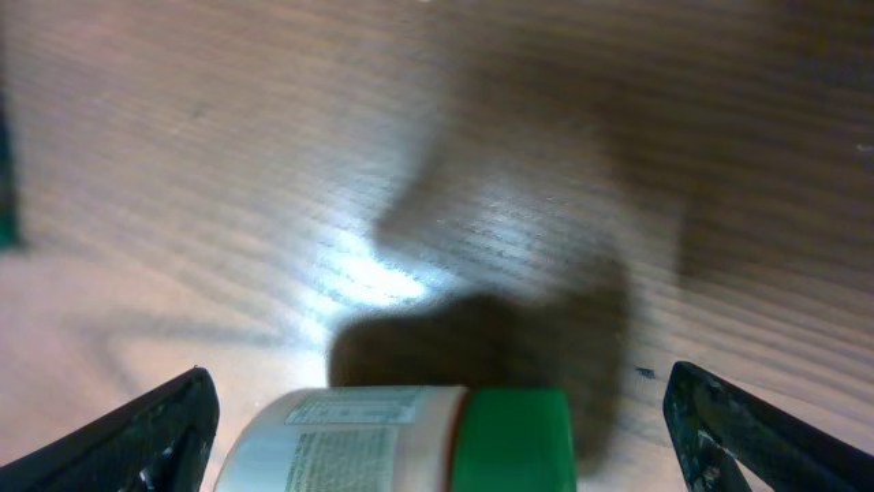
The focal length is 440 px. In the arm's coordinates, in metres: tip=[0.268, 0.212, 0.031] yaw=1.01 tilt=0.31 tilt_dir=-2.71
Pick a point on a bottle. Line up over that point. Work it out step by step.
Bottle: at (392, 438)
Where the gripper would land: (469, 324)
Gap right in the picture ≈ -0.010 m
Gap up in the picture ≈ -0.011 m
Picture right, in the arm's axes = (cos(yaw), sin(yaw)) = (cos(1.01), sin(1.01)) = (0.532, 0.847)
Picture up, in the arm's axes = (-sin(yaw), cos(yaw)) = (-0.847, 0.532)
Move = gap right × picture right + gap up × picture up = -0.010 × (0.532, 0.847) + (-0.011) × (-0.847, 0.532) = (0.004, -0.014) m
New position = tip + move = (0.268, 0.212) + (0.004, -0.014) = (0.272, 0.198) m
Distance to move = √(0.004² + (-0.014)²) = 0.015 m
Lined up before the move (within 0.02 m)? 0.015 < 0.02, so yes
